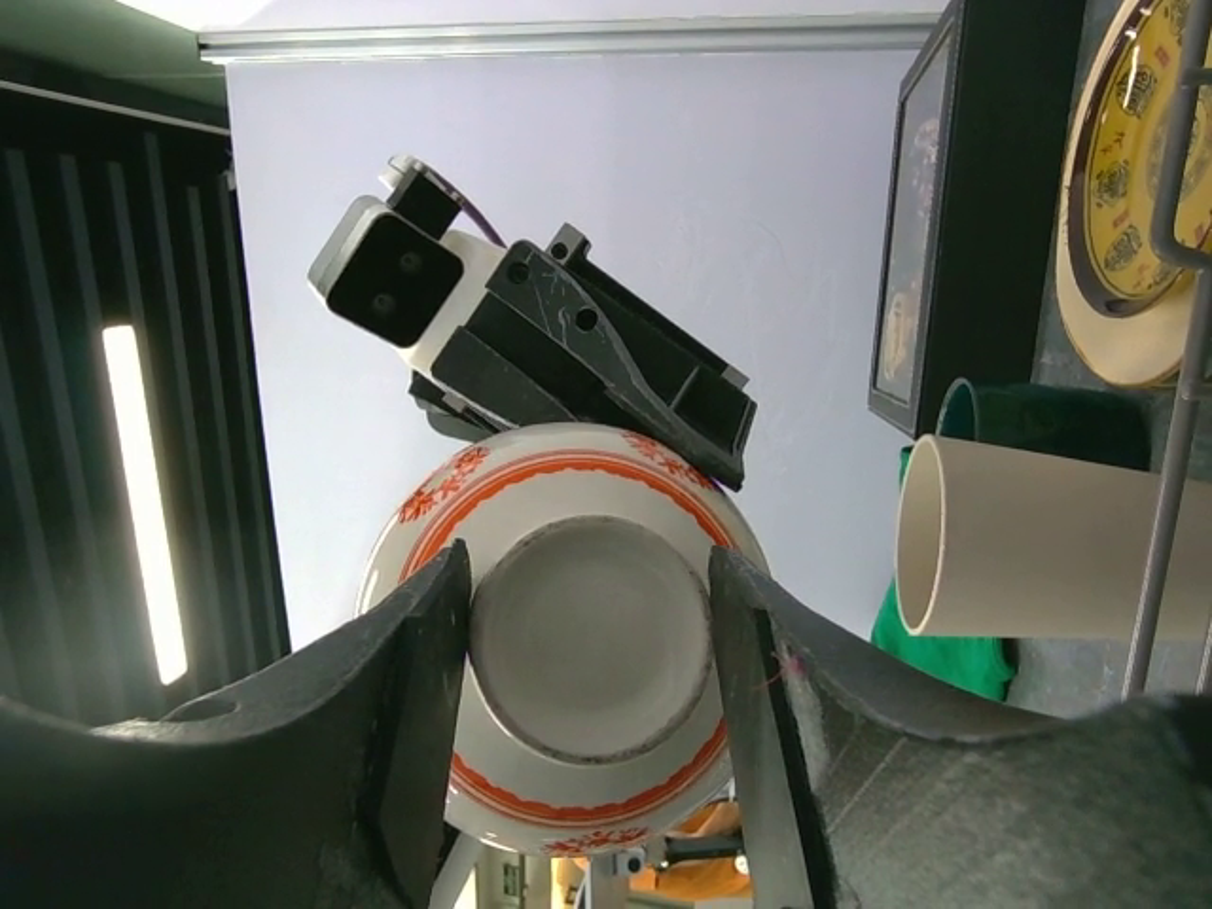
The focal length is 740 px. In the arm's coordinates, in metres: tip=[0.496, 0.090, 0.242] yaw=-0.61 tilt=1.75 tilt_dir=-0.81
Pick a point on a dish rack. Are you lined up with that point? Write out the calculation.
Dish rack: at (1171, 506)
Going straight down, the gripper lands at: (593, 559)
Offset right in the picture ≈ 0.085 m
Offset up in the picture ≈ 0.036 m
Picture right, in the arm's axes = (cos(yaw), sin(yaw)) = (cos(-0.61), sin(-0.61)) = (0.820, -0.573)
Picture up, in the arm's axes = (-sin(yaw), cos(yaw)) = (0.573, 0.820)
Move = offset right × picture right + offset up × picture up = 0.085 × (0.820, -0.573) + 0.036 × (0.573, 0.820) = (0.090, -0.019) m
Goal = tip + move = (0.496, 0.090) + (0.090, -0.019) = (0.586, 0.071) m
Distance to move = √(0.090² + (-0.019)²) = 0.092 m
Lined up (within 0.02 m)? 0.092 ≥ 0.02, so no
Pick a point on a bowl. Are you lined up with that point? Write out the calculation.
Bowl: at (591, 743)
Going straight down, the gripper lands at: (593, 559)
Offset right in the picture ≈ -0.026 m
Offset up in the picture ≈ 0.023 m (as if seen from straight overhead; perspective puts the point's pixel below the landing spot)
Picture right, in the arm's axes = (cos(yaw), sin(yaw)) = (cos(-0.61), sin(-0.61)) = (0.820, -0.573)
Picture up, in the arm's axes = (-sin(yaw), cos(yaw)) = (0.573, 0.820)
Move = offset right × picture right + offset up × picture up = -0.026 × (0.820, -0.573) + 0.023 × (0.573, 0.820) = (-0.008, 0.034) m
Goal = tip + move = (0.496, 0.090) + (-0.008, 0.034) = (0.488, 0.124) m
Distance to move = √((-0.008)² + 0.034²) = 0.035 m
Lined up (within 0.02 m)? 0.035 ≥ 0.02, so no
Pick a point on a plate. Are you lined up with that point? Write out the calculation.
Plate: at (1125, 302)
Going straight down, the gripper lands at: (593, 559)
Offset right in the picture ≈ 0.257 m
Offset up in the picture ≈ 0.050 m
Picture right, in the arm's axes = (cos(yaw), sin(yaw)) = (cos(-0.61), sin(-0.61)) = (0.820, -0.573)
Picture up, in the arm's axes = (-sin(yaw), cos(yaw)) = (0.573, 0.820)
Move = offset right × picture right + offset up × picture up = 0.257 × (0.820, -0.573) + 0.050 × (0.573, 0.820) = (0.239, -0.106) m
Goal = tip + move = (0.496, 0.090) + (0.239, -0.106) = (0.735, -0.016) m
Distance to move = √(0.239² + (-0.106)²) = 0.261 m
Lined up (within 0.02 m)? 0.261 ≥ 0.02, so no
